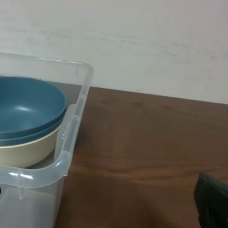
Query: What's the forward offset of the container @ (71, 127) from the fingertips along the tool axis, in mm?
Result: 129 millimetres ahead.
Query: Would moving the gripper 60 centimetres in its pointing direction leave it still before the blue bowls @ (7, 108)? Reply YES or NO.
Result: NO.
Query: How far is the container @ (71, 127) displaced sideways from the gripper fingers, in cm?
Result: Approximately 2.6 centimetres left.
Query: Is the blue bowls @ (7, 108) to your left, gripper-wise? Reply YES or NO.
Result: YES.
